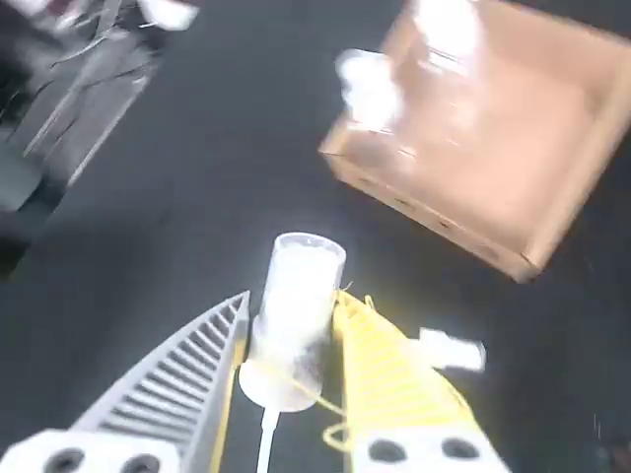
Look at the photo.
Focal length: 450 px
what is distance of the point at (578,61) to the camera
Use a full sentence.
From where the picture was taken, the point at (578,61) is about 31.9 centimeters away.

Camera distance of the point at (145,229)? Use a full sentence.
Measured from the camera, the point at (145,229) is 42.8 centimeters away.

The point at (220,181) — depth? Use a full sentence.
In camera coordinates, the point at (220,181) has a depth of 41.7 centimeters.

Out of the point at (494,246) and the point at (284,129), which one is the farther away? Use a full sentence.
Of the point at (494,246) and the point at (284,129), the one sitting further away is the point at (284,129).

